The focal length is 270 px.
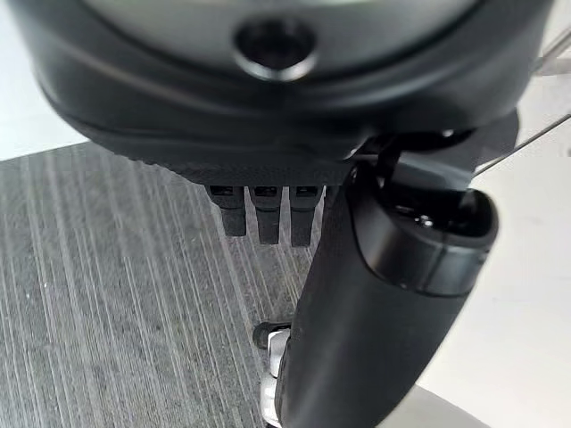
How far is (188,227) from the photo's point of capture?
549 millimetres

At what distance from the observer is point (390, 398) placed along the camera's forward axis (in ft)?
0.26

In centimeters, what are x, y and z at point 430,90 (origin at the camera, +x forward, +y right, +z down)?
(5.0, 2.4, -2.5)

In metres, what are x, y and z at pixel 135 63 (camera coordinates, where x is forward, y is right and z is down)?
(0.048, -0.029, -0.029)

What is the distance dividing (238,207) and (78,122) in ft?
0.27

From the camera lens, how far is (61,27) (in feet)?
0.14

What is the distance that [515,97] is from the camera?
2.06 inches

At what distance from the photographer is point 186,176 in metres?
0.08

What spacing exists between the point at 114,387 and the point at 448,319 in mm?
598

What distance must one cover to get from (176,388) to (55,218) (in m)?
0.39

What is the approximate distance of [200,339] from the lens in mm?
514

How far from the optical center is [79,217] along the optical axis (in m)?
0.51

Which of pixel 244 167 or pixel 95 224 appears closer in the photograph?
pixel 244 167

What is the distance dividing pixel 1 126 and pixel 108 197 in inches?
8.12

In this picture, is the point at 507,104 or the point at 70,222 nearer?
the point at 507,104

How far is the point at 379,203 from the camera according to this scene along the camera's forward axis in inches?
2.39

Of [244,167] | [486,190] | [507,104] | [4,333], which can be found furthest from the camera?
[4,333]

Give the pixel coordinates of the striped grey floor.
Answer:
(108, 295)
